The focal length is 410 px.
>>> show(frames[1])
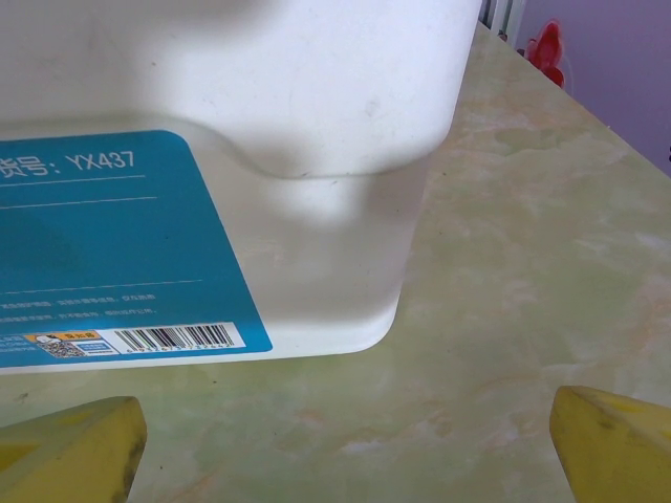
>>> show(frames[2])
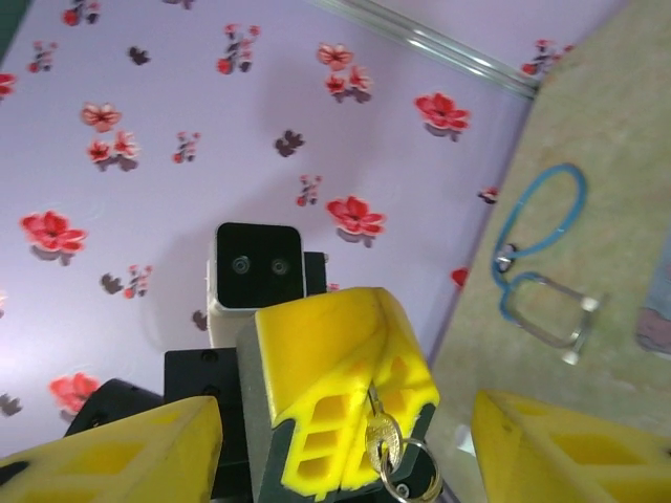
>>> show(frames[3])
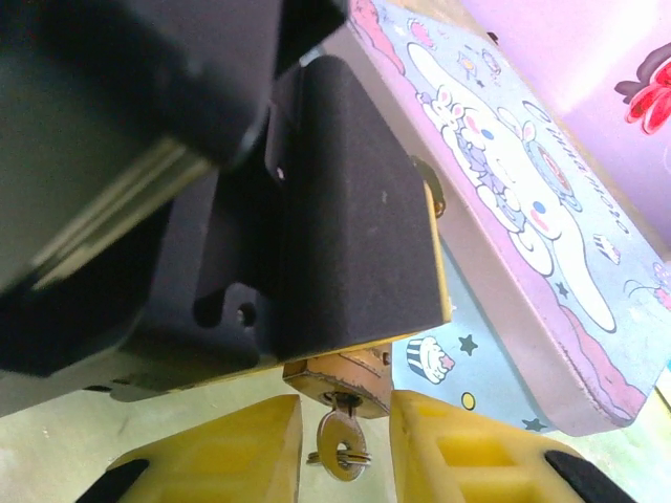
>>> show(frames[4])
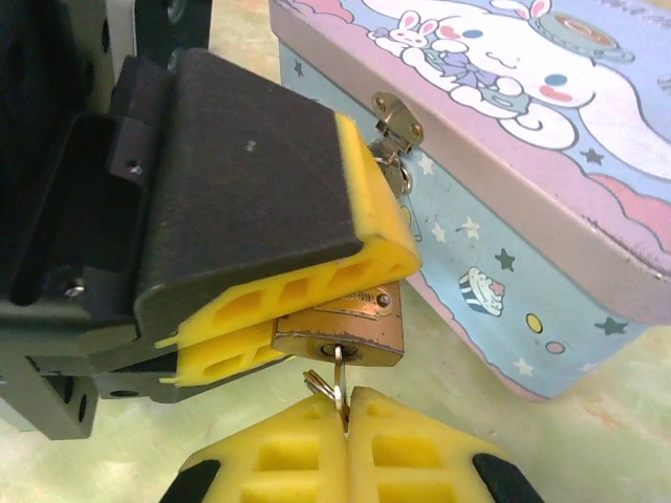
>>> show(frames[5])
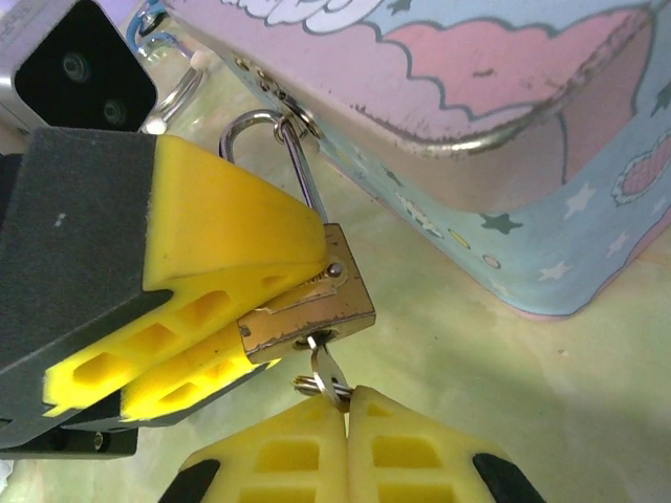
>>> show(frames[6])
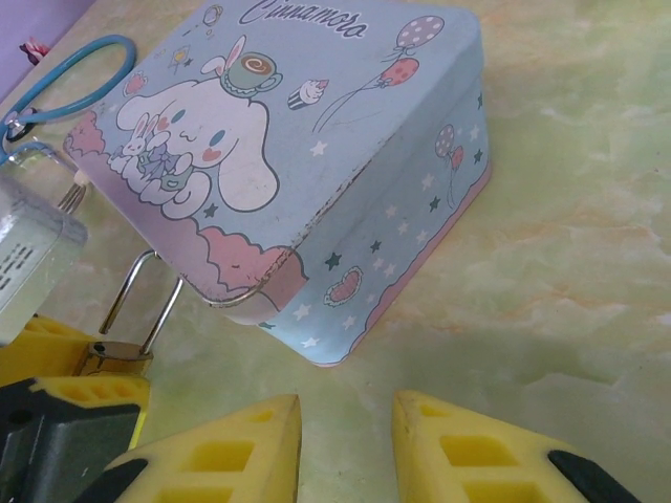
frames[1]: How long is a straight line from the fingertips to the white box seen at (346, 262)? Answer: 1.6 in
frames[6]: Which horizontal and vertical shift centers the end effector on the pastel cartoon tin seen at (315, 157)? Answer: Left 0.4 in, up 1.8 in
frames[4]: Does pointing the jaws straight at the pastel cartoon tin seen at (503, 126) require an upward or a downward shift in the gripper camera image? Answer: Up
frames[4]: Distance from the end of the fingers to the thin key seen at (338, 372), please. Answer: 0.4 in
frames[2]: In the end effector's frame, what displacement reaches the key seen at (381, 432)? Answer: Right 0.4 in, down 0.6 in, forward 0.3 in
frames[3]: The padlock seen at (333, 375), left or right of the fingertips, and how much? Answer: Left 0.1 in
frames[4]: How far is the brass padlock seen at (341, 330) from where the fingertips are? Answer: 0.8 in
